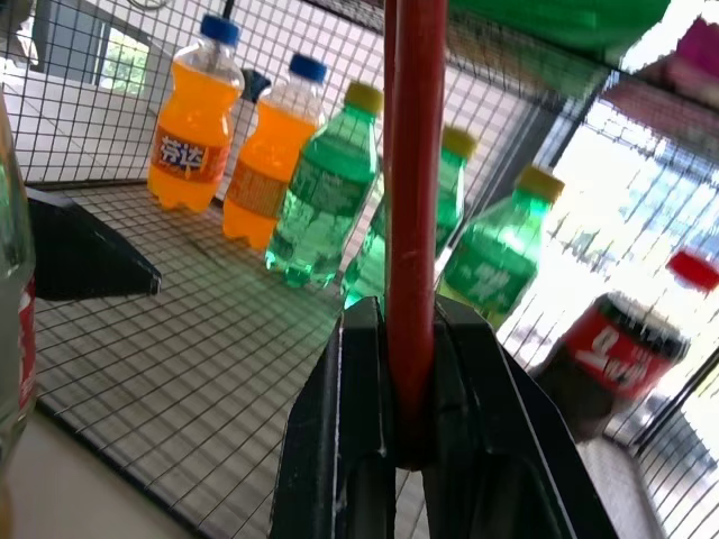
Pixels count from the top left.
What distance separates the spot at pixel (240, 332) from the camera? 28.0 centimeters
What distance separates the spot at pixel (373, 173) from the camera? 32.7 centimeters
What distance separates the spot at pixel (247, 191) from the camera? 35.4 centimeters
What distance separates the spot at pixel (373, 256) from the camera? 32.9 centimeters
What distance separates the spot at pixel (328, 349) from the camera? 7.3 centimeters
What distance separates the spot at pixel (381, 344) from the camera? 7.4 centimeters
